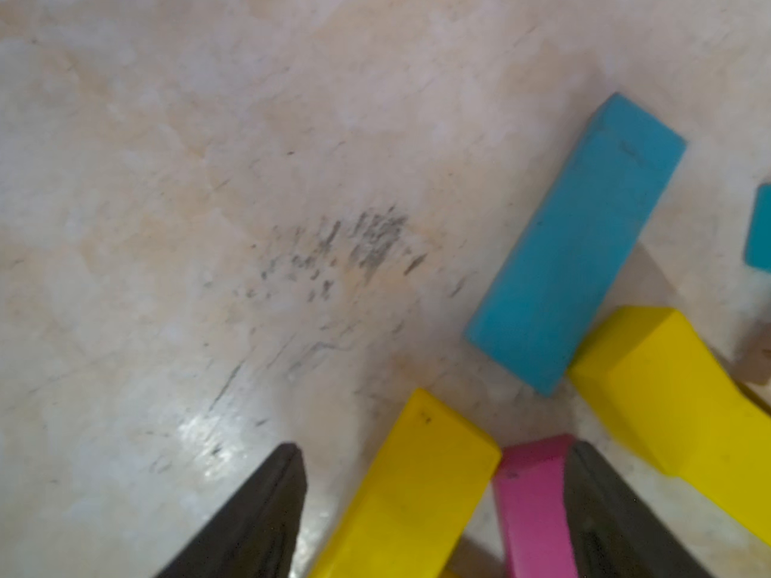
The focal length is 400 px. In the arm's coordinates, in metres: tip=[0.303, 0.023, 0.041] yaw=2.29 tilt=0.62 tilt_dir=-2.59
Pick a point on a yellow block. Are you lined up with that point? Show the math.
Yellow block: at (396, 502)
Where the gripper would land, going straight down: (423, 437)
Gap right in the picture ≈ -0.007 m
Gap up in the picture ≈ -0.016 m
Picture right, in the arm's axes = (cos(yaw), sin(yaw)) = (cos(2.29), sin(2.29)) = (-0.659, 0.752)
Picture up, in the arm's axes = (-sin(yaw), cos(yaw)) = (-0.752, -0.659)
Move = gap right × picture right + gap up × picture up = -0.007 × (-0.659, 0.752) + (-0.016) × (-0.752, -0.659) = (0.017, 0.005) m
New position = tip + move = (0.303, 0.023) + (0.017, 0.005) = (0.320, 0.028) m
Distance to move = √(0.017² + 0.005²) = 0.018 m
Lined up (within 0.02 m)? 0.018 < 0.02, so yes
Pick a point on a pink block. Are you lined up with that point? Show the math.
Pink block: at (530, 502)
Where the gripper would land, going straight down: (423, 437)
Gap right in the picture ≈ 0.031 m
Gap up in the picture ≈ -0.018 m
Picture right, in the arm's axes = (cos(yaw), sin(yaw)) = (cos(2.29), sin(2.29)) = (-0.659, 0.752)
Picture up, in the arm's axes = (-sin(yaw), cos(yaw)) = (-0.752, -0.659)
Move = gap right × picture right + gap up × picture up = 0.031 × (-0.659, 0.752) + (-0.018) × (-0.752, -0.659) = (-0.007, 0.035) m
New position = tip + move = (0.303, 0.023) + (-0.007, 0.035) = (0.296, 0.058) m
Distance to move = √((-0.007)² + 0.035²) = 0.036 m
Lined up (within 0.02 m)? 0.036 ≥ 0.02, so no
